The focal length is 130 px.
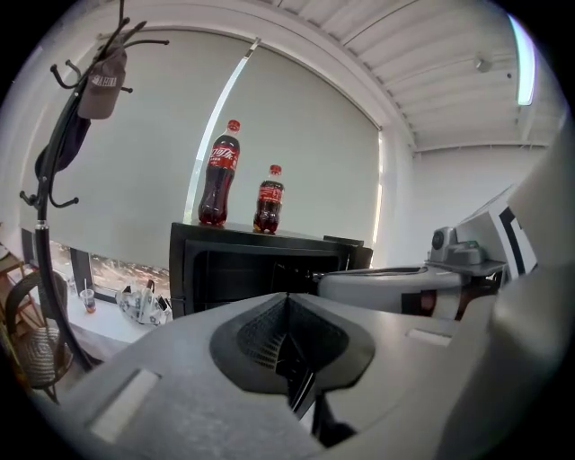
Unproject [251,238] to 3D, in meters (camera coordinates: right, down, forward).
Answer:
(-0.056, 0.018, 0.209)

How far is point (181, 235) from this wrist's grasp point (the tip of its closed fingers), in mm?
162

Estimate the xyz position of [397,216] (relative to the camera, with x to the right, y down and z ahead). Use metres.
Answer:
(1.234, -0.125, 1.258)

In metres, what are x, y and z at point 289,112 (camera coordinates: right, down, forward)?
(0.024, -0.829, 0.807)

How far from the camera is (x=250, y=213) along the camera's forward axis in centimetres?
76.9

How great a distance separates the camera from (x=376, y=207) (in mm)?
1420

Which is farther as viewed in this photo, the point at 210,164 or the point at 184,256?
the point at 210,164

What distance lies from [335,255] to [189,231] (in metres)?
0.307

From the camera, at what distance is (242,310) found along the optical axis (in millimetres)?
71

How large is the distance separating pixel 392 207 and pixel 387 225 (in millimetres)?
213

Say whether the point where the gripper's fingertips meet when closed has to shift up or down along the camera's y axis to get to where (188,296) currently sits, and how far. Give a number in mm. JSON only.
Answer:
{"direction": "down", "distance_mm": 50}

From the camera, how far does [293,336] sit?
9.3cm

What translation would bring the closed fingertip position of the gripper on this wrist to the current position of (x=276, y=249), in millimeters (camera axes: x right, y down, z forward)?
(-26, -15, 124)

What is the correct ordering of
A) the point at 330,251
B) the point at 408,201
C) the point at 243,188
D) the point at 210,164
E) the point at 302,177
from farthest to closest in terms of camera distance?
1. the point at 408,201
2. the point at 302,177
3. the point at 243,188
4. the point at 330,251
5. the point at 210,164

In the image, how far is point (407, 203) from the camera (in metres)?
1.187

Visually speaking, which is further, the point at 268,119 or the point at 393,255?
the point at 393,255

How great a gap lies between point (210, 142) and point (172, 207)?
1.313 ft

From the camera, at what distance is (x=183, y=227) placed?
15.8 centimetres

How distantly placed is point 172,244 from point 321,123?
1.262m

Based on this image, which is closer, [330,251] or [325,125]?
[330,251]

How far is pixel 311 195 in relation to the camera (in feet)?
3.134

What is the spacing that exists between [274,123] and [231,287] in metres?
0.979

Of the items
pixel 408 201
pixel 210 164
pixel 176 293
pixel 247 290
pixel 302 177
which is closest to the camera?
pixel 176 293

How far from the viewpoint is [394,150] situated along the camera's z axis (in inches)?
49.88

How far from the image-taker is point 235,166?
0.905ft

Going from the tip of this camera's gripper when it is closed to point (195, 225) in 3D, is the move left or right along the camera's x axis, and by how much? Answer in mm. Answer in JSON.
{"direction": "left", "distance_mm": 137}

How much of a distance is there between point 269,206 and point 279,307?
0.239 meters
